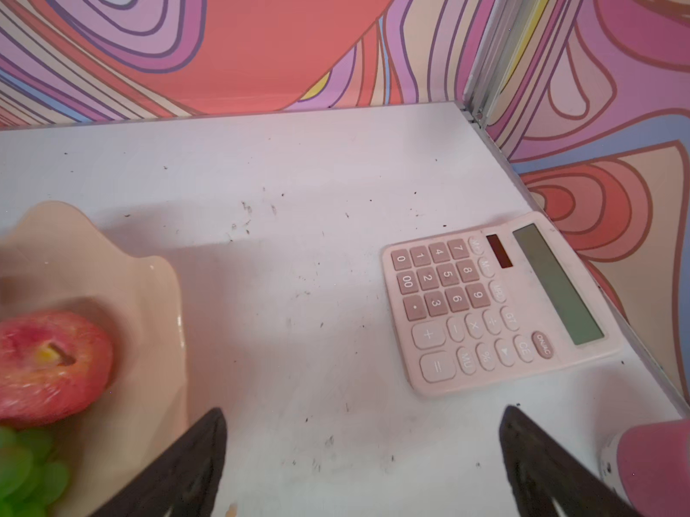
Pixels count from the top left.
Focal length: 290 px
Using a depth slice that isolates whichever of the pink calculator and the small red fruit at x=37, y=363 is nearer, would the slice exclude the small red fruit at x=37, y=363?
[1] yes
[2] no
2
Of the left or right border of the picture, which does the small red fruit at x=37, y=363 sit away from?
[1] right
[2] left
1
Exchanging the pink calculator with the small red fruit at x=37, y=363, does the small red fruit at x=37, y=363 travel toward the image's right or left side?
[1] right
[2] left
1
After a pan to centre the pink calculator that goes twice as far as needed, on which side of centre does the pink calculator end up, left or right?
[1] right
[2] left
2
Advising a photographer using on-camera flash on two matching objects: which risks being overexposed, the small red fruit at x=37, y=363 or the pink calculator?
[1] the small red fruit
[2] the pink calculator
1
